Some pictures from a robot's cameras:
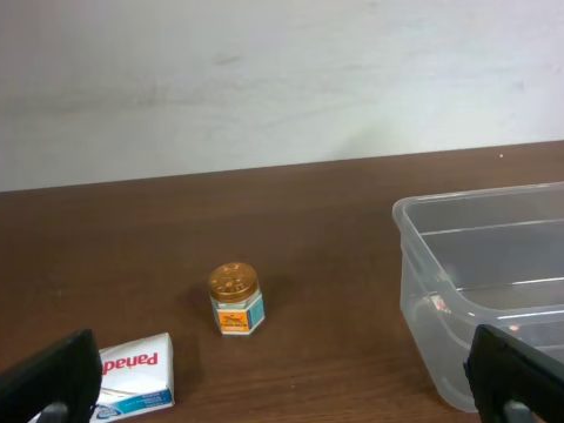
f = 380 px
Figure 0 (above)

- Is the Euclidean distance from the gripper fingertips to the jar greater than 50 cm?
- No.
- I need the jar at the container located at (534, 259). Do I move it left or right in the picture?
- Right.
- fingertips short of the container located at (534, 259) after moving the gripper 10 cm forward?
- Yes.
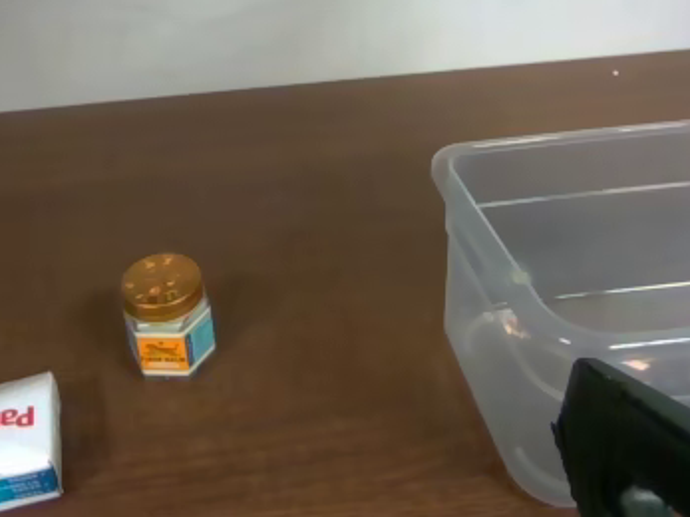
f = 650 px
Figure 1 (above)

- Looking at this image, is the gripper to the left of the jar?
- No.
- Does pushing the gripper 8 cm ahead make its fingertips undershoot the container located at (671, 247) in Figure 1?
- Yes.
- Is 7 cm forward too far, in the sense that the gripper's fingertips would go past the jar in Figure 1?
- No.
